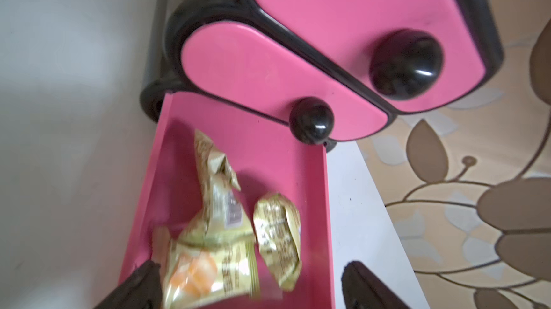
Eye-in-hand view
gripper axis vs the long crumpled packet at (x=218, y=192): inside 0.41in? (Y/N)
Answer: N
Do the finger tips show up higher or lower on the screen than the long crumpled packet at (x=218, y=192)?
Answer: lower
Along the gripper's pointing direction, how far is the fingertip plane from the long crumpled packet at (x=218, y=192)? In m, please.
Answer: about 0.057m
